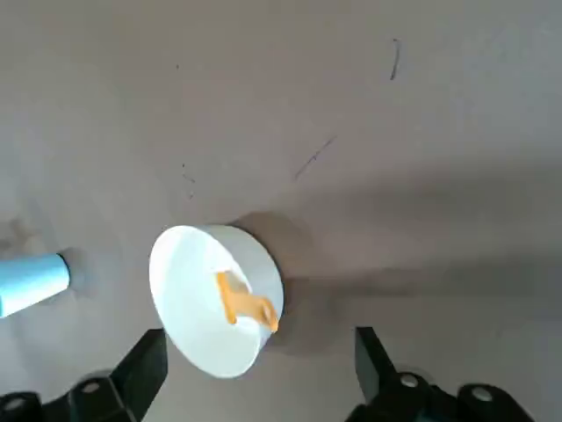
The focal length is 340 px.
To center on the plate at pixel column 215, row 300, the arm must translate left.
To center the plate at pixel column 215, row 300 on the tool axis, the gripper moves 5.1 centimeters left and 4.0 centimeters down.
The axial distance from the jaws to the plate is 14.1 centimeters.
